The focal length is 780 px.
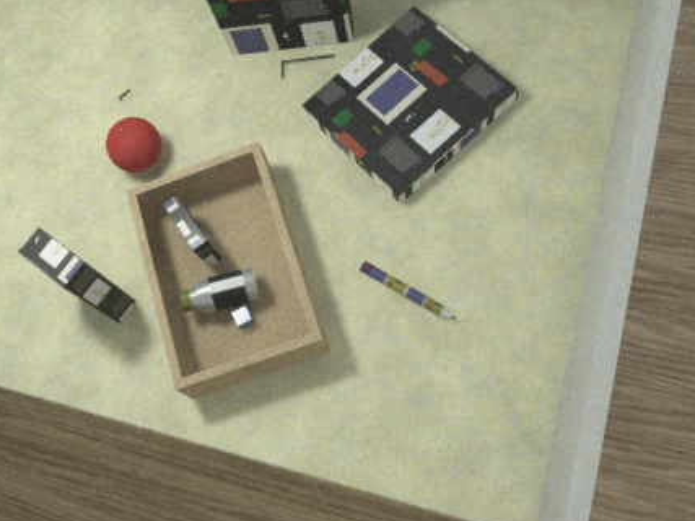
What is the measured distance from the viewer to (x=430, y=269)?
1075 millimetres

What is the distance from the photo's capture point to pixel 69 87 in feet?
4.117

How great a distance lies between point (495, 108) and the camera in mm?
1109

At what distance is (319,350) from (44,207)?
503 millimetres

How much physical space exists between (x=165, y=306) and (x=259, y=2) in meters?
0.450

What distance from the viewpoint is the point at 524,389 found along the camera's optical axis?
100.7cm

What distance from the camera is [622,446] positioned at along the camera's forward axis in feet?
5.682

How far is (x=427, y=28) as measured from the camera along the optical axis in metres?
1.166

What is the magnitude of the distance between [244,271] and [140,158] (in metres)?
0.241

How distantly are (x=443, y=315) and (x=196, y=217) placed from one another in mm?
387

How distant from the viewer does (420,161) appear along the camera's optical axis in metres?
1.097

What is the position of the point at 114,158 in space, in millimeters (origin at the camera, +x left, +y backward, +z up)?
(341, -1132, 150)

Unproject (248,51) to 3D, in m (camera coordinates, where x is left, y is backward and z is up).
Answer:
(0.155, -1.221, 0.325)

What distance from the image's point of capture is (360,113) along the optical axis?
1.135m

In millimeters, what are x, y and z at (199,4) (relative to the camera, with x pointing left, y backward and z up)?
(241, -1273, 417)

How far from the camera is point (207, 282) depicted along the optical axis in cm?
104.9
